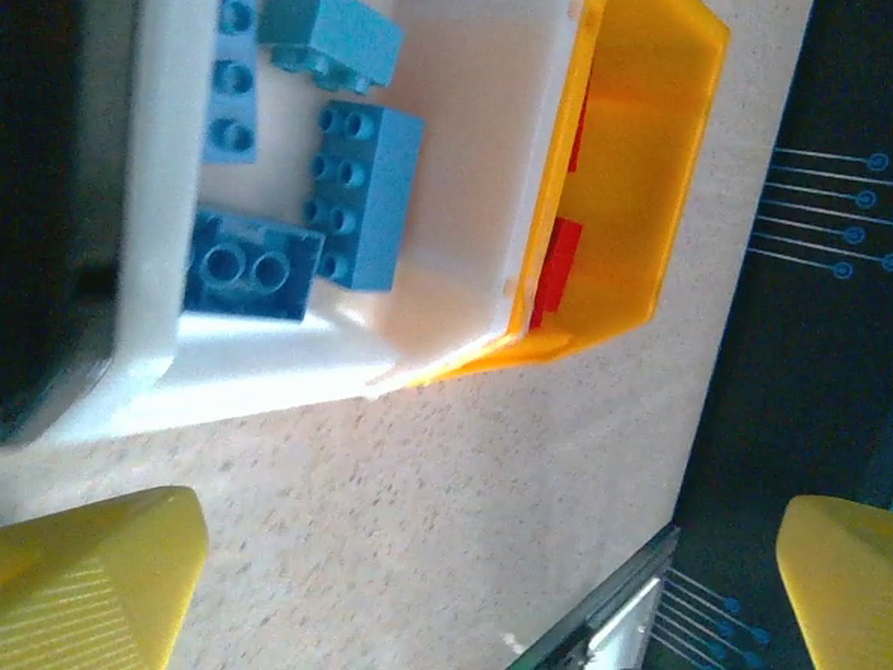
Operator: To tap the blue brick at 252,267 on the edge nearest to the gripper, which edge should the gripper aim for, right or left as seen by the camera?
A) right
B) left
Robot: A
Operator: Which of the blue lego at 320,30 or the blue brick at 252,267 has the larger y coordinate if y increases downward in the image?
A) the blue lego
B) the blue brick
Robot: B
